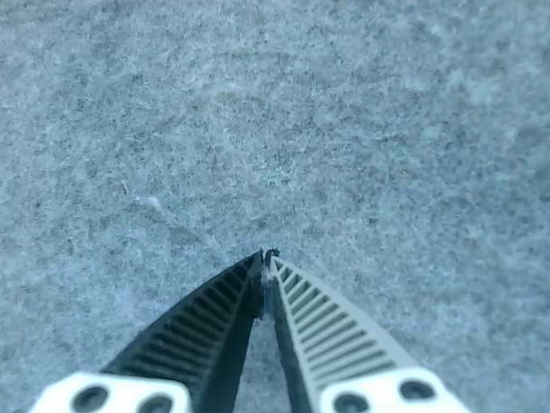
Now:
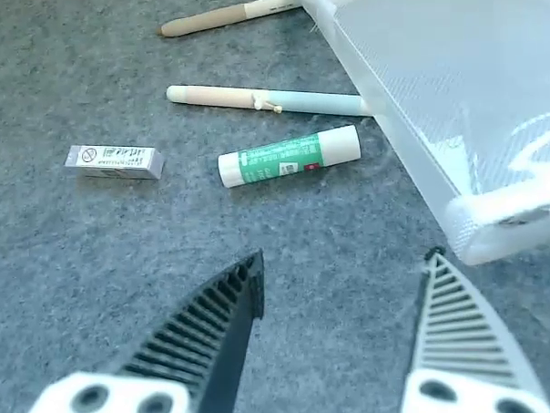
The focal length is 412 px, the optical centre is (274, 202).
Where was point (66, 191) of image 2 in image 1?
out of view
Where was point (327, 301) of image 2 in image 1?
[522, 185]
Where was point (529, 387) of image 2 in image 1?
on the gripper
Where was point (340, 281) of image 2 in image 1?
out of view
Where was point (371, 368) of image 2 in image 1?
out of view
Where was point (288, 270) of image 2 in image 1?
[452, 115]
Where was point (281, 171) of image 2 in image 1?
out of view
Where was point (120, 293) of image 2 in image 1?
[149, 115]
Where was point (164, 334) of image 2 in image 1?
on the gripper
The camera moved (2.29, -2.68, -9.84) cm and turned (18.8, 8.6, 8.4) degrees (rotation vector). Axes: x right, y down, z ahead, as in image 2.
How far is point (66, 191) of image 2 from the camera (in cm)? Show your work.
Same point in image 1: out of view, so can't triangulate
Depth by eye ≈ 26.2 cm
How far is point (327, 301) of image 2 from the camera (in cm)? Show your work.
Same point in image 1: (522, 185)
Lens distortion: small
With the camera's turn undone = (522, 185) rotated by (-18.8, -8.6, -8.4) degrees = (454, 289)
Shift in x = 454 - 327 = 127 px
Pixels from centre = 454 - 274 = 180 px
Depth = (focal length · move right - pixels from centre · move ahead) / shift = (412 · 2.29 - 180 · (-9.84)) / 127 = (943.48 - (-1771.2)) / 127 = 2714.68 / 127 = 21.4 cm
